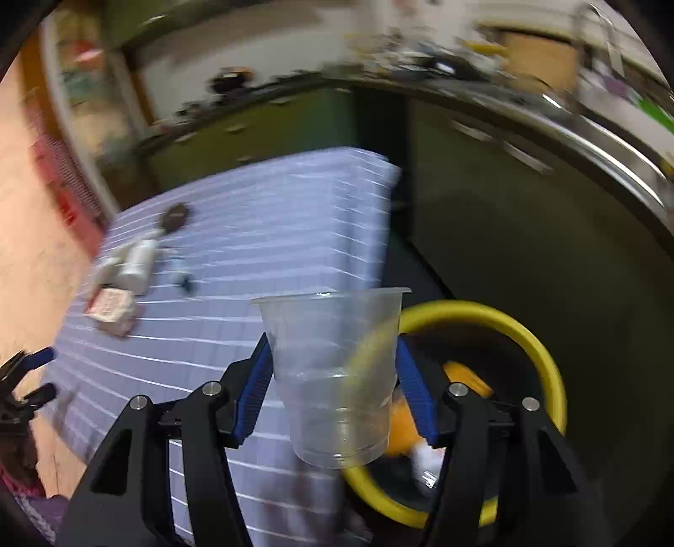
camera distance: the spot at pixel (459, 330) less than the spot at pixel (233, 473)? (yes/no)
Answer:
No
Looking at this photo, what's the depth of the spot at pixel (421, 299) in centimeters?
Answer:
Approximately 103.5 centimeters.
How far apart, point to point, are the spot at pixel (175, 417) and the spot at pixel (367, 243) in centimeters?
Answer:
30.1 centimeters or so.
